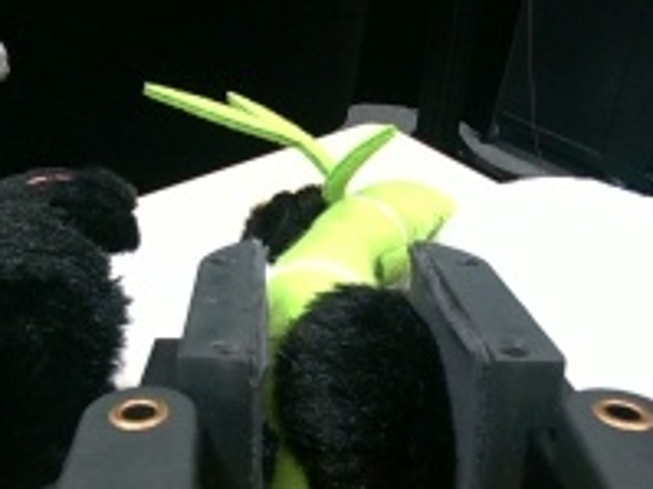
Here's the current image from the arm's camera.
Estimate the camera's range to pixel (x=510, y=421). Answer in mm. 76 mm
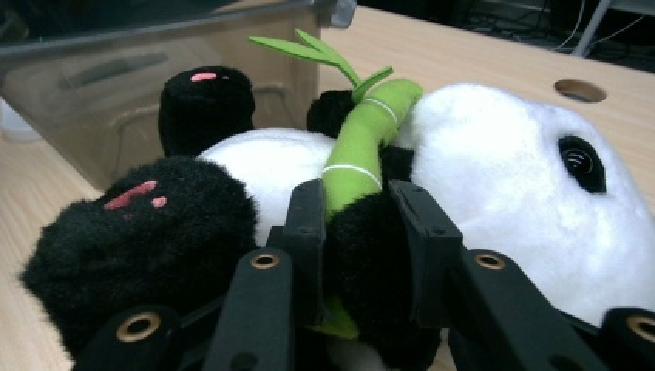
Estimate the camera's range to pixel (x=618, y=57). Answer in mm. 1715 mm
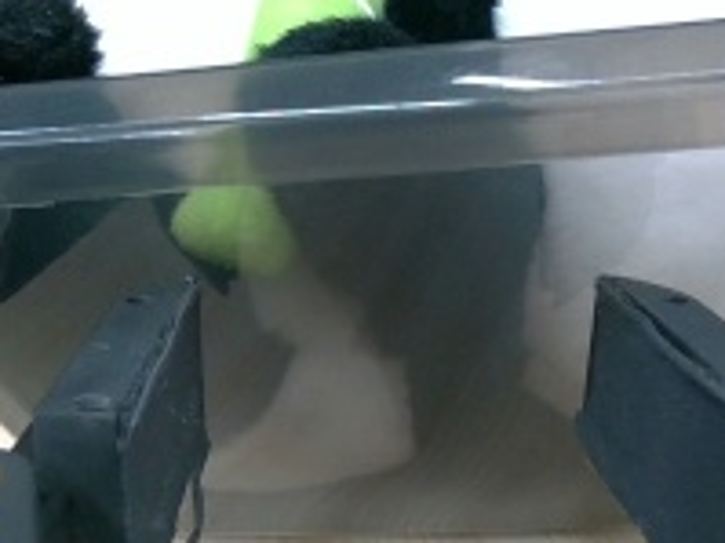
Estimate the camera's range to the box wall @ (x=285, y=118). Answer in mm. 82 mm
